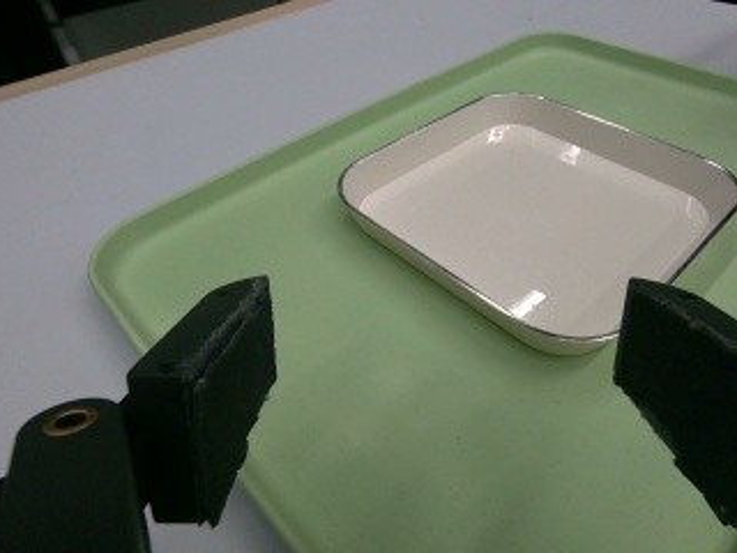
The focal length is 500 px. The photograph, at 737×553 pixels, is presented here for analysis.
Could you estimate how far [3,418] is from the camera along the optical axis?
0.197 m

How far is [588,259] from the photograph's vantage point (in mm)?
224

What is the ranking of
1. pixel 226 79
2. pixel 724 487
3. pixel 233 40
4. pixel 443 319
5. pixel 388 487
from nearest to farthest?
pixel 724 487 < pixel 388 487 < pixel 443 319 < pixel 226 79 < pixel 233 40

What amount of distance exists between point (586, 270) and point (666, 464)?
0.296ft

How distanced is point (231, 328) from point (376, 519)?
0.101m

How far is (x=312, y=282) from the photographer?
228 mm

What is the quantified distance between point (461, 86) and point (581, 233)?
0.549 feet

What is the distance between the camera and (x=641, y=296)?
0.086 m

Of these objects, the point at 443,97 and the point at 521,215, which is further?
the point at 443,97

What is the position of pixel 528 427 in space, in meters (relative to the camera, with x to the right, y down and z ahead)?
(0.055, 0.052, 0.169)

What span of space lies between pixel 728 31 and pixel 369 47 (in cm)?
31.2

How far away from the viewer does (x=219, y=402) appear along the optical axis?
7.3 centimetres

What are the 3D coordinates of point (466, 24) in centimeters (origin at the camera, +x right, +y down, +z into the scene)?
(9.1, -23.3, 45.4)

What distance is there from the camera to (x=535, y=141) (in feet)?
0.978

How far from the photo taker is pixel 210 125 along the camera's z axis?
1.145 ft

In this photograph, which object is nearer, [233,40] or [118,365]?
[118,365]

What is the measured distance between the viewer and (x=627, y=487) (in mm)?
152

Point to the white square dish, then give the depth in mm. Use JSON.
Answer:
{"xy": [537, 213], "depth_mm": 250}
